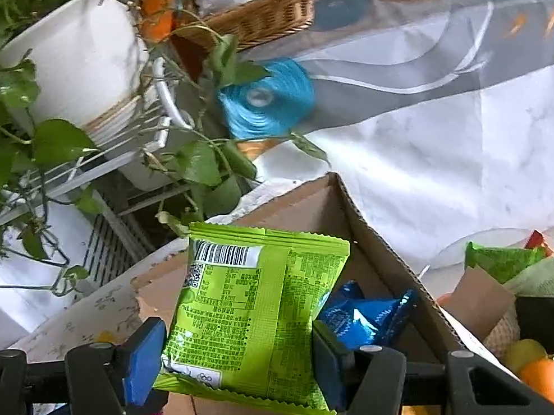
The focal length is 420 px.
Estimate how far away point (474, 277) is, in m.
0.43
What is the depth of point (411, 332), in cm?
28.6
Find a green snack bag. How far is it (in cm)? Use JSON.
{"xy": [253, 314], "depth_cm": 12.7}
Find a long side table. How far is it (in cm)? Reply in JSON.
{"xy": [500, 33], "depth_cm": 36.8}
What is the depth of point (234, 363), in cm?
12.2
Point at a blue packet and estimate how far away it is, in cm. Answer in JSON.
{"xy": [365, 314], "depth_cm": 25.3}
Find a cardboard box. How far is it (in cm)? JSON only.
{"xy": [382, 252], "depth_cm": 29.9}
